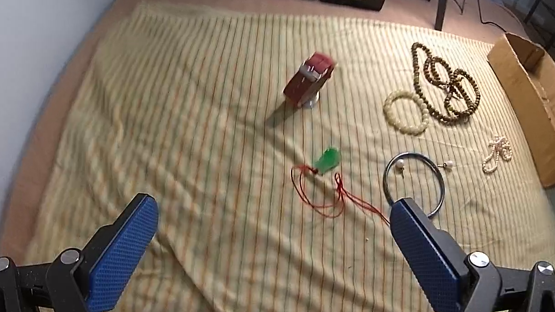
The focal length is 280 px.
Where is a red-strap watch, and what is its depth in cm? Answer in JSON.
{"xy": [316, 70], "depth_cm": 24.3}
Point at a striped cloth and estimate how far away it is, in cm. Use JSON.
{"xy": [248, 290], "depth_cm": 18.0}
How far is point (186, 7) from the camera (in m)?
0.360
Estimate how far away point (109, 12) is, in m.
0.350
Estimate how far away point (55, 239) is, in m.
0.174
